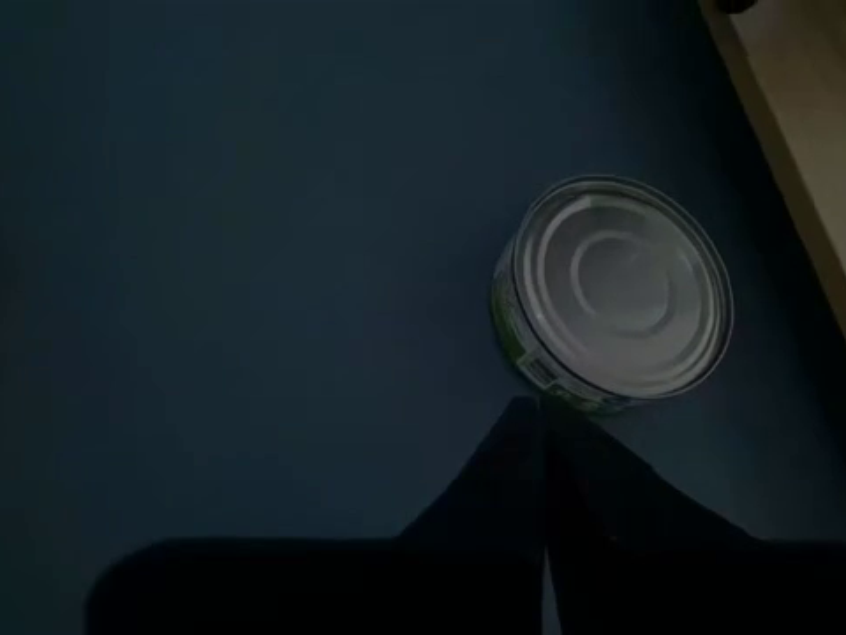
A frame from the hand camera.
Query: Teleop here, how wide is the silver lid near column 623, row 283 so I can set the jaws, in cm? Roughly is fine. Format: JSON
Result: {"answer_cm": 8}
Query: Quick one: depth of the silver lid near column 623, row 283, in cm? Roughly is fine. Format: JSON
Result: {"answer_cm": 20}
